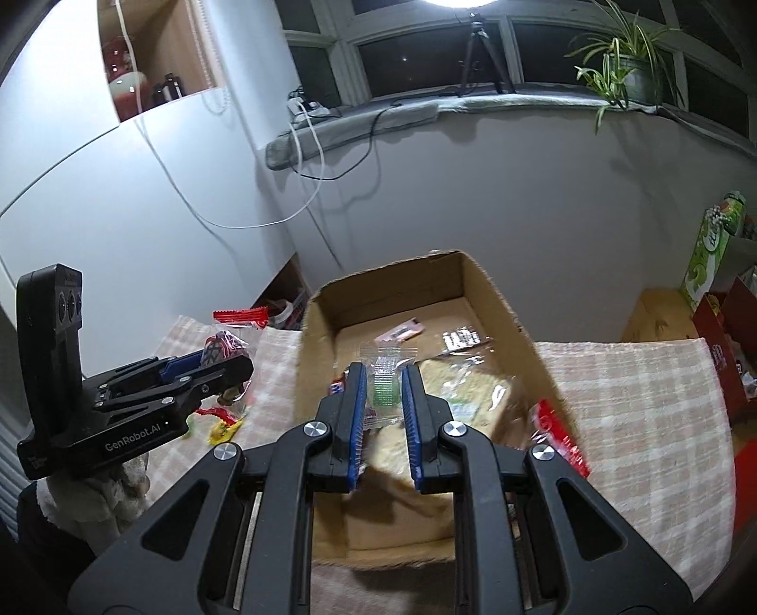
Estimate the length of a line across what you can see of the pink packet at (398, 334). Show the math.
Actual span ≈ 4.4 cm
Opposite edges: (383, 342), (421, 323)
Span in pixels = √((421 − 383)² + (342 − 323)²) = 42 px
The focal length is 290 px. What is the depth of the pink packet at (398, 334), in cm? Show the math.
Distance = focal length × actual span ÷ span in pixels = 290 × 4.4 ÷ 42 = 30.4 cm
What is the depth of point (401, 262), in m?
0.296
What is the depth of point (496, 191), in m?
0.523
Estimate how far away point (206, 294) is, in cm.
53.6
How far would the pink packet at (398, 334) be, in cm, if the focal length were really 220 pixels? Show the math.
Distance = focal length × actual span ÷ span in pixels = 220 × 4.4 ÷ 42 = 23.0 cm
